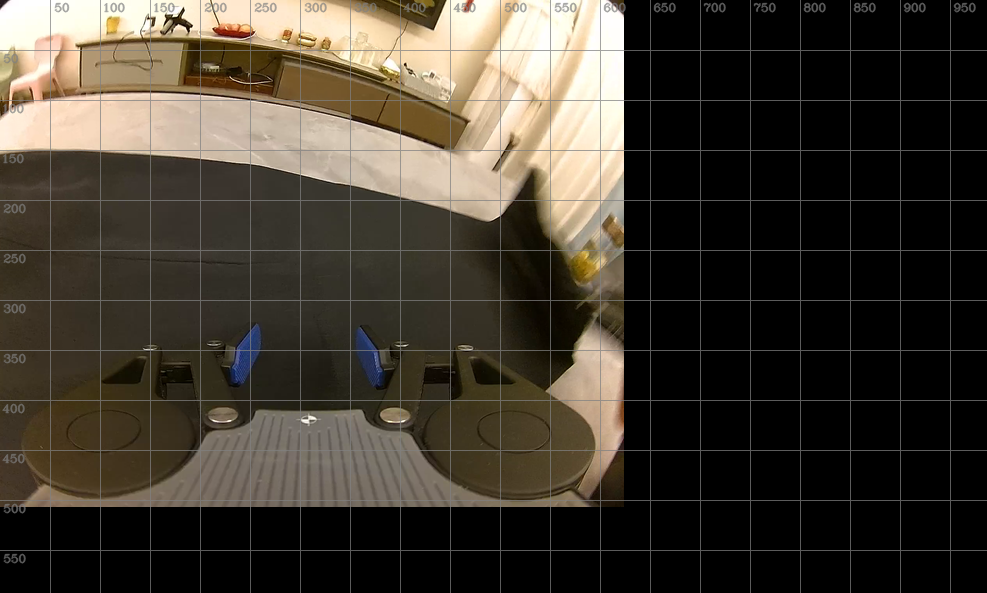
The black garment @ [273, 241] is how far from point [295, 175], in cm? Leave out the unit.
10.5

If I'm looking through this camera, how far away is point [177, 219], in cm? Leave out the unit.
20.6

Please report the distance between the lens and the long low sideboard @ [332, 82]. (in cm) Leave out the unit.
123.2

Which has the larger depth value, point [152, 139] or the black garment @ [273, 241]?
point [152, 139]

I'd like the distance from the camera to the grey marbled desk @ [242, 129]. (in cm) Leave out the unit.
35.9

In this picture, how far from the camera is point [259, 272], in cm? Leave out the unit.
19.6

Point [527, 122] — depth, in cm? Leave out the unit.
124.9

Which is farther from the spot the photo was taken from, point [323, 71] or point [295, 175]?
point [323, 71]

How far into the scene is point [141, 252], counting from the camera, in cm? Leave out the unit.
17.6

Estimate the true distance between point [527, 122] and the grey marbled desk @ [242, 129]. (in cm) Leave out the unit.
181.7

